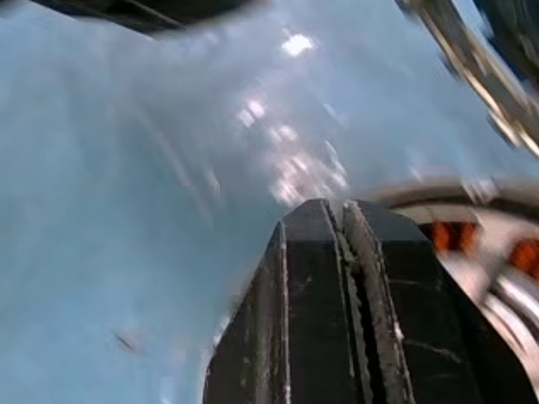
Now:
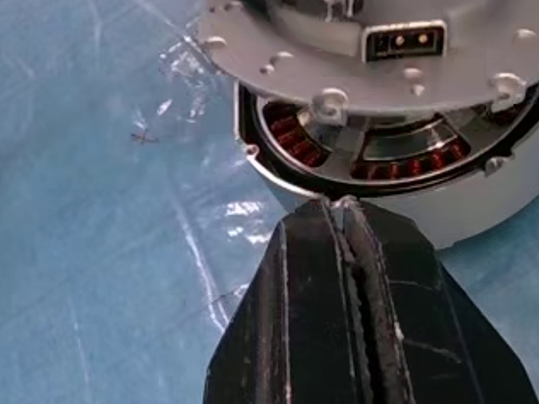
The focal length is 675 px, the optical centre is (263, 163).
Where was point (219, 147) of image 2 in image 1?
hidden
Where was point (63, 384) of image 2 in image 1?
out of view
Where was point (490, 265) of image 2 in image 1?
out of view
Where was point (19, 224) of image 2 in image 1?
out of view
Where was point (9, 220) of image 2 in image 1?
out of view
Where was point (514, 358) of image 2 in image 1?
on the gripper
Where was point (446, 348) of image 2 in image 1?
on the gripper
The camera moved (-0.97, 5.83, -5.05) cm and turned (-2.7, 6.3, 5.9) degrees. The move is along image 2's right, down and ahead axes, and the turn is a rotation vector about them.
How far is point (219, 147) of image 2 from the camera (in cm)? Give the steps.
In image 1: hidden, so can't triangulate
Depth ≈ 22.7 cm
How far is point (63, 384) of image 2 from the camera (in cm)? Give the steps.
In image 1: out of view, so can't triangulate
Depth ≈ 19.3 cm
